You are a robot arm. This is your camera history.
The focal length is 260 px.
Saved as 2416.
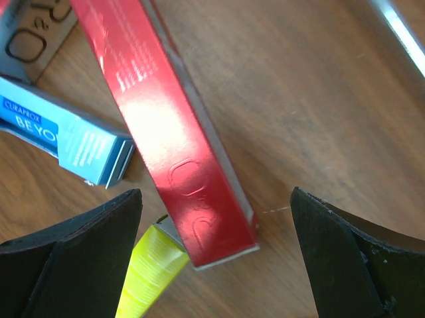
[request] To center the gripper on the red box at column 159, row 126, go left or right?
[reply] Left.
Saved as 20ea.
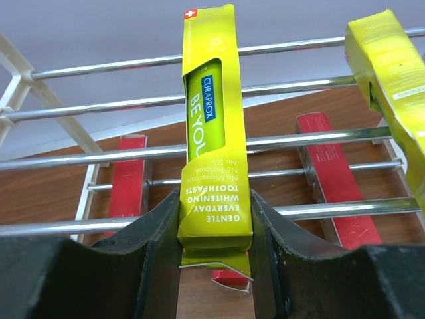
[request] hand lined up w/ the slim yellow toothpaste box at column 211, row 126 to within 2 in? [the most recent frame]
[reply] Yes.
